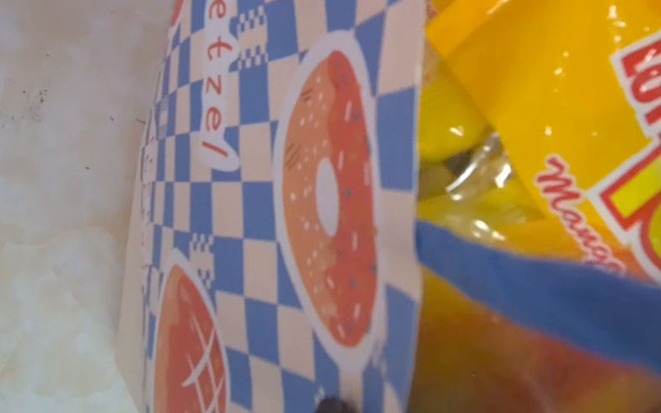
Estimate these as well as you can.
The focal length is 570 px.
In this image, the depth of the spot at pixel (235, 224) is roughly 0.124 metres.
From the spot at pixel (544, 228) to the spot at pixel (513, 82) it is 0.028 metres.
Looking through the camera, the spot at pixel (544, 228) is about 0.112 metres away.
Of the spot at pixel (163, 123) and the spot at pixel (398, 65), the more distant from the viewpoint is the spot at pixel (163, 123).
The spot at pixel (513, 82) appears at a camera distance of 0.108 metres.
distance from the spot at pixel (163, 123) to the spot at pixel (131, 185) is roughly 0.148 metres
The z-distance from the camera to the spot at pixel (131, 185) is 0.317 metres.
